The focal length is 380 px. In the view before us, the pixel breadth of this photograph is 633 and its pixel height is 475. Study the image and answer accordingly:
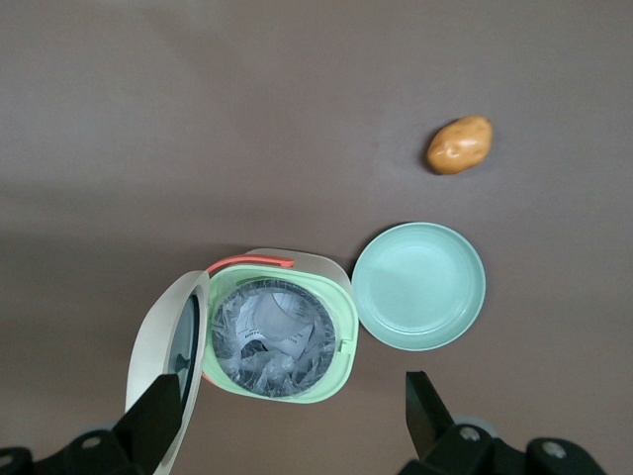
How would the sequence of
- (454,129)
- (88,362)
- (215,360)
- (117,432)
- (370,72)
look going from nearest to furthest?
(117,432), (215,360), (454,129), (370,72), (88,362)

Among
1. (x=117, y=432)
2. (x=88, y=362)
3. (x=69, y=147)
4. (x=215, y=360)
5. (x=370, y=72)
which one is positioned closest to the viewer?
(x=117, y=432)

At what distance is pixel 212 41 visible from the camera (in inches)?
21.69

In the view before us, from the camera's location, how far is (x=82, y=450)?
9.1cm

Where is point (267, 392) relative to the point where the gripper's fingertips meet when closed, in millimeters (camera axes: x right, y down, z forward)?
(-51, 121, 275)

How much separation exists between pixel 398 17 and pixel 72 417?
2.736 feet

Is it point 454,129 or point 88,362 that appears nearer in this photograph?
point 454,129

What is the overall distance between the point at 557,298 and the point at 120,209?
69.5 cm

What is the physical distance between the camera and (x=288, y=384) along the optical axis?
42.8 centimetres

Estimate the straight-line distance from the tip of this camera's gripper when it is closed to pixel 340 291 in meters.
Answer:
0.278

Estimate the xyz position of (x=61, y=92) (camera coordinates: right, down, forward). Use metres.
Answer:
(-0.393, -0.221, 0.572)

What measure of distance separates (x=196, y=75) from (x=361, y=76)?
0.796 ft

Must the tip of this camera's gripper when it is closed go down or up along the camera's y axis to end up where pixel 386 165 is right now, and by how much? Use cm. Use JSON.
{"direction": "up", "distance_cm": 16.1}

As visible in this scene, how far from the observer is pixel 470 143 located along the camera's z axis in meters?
0.505

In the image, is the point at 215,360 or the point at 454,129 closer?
the point at 215,360

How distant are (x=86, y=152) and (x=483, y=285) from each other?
63.7cm

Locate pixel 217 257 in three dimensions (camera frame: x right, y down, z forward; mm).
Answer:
(-163, 31, 600)

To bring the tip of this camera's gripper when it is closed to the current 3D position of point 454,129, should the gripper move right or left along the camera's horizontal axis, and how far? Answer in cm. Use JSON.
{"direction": "right", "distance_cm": 19.0}

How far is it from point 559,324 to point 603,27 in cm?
43.2

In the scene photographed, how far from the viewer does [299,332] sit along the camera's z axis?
0.418 m

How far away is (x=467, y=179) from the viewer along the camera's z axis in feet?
1.849

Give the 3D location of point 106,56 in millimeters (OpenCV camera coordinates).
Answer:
(-319, -270, 561)

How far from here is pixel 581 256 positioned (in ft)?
1.879

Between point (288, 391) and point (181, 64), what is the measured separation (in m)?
0.478

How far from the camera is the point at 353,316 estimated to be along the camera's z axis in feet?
1.405

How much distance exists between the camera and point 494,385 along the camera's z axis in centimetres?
61.1

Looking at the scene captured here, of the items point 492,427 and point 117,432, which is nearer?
point 117,432
